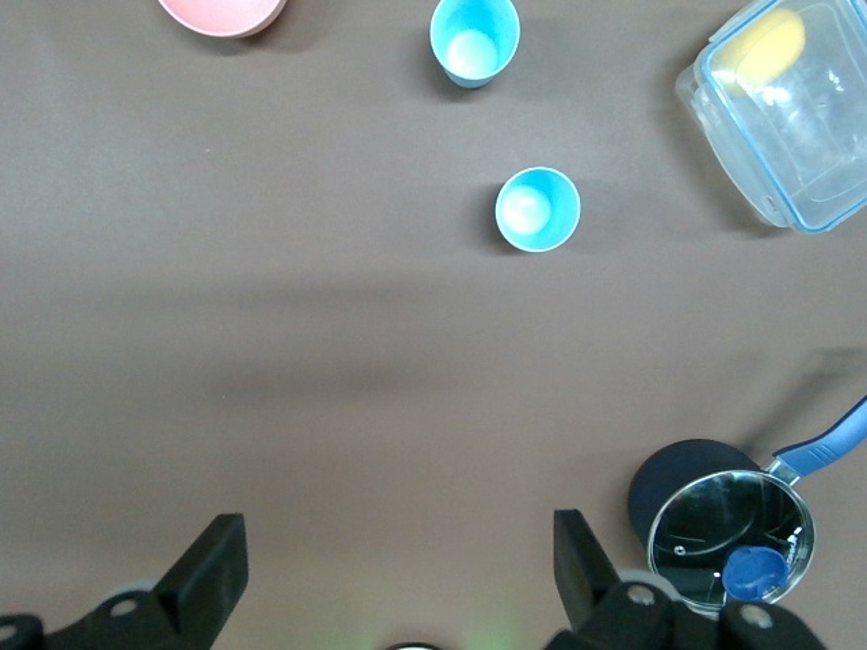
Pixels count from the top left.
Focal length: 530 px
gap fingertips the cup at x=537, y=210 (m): 0.442
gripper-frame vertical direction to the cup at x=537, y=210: up
